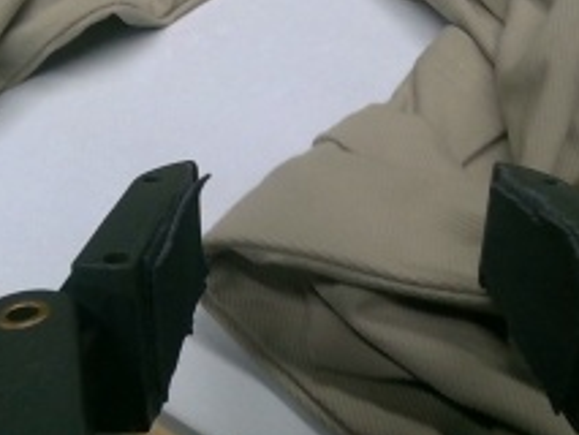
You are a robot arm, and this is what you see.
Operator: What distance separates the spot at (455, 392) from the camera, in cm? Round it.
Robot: 11
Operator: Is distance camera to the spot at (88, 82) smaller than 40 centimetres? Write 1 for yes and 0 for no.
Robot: 1
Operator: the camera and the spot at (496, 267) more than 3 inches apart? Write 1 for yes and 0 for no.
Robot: 1
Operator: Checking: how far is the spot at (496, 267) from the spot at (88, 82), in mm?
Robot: 168
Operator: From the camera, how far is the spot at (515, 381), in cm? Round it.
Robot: 11
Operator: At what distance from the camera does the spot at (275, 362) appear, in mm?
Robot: 131
